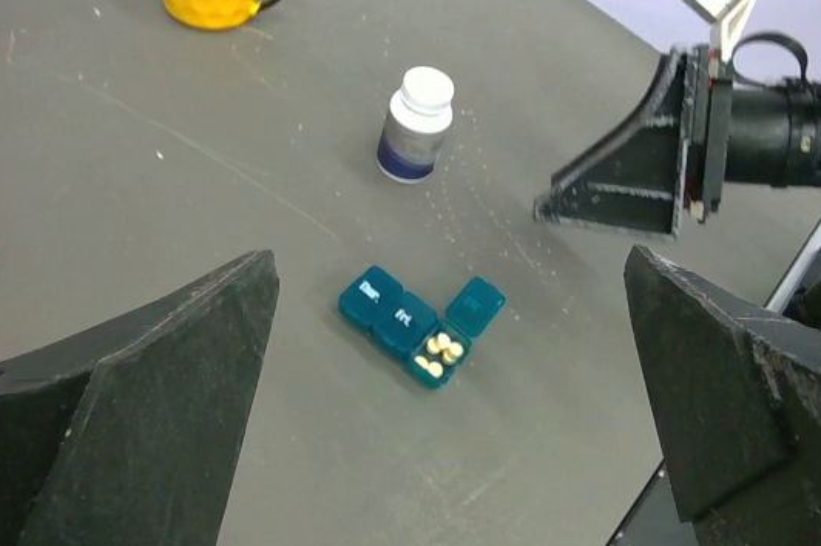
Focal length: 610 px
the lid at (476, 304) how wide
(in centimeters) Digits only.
2.9
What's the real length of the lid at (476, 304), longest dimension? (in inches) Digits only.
1.7
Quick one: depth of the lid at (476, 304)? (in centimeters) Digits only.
41.3
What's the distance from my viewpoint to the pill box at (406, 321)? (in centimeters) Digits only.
39.2
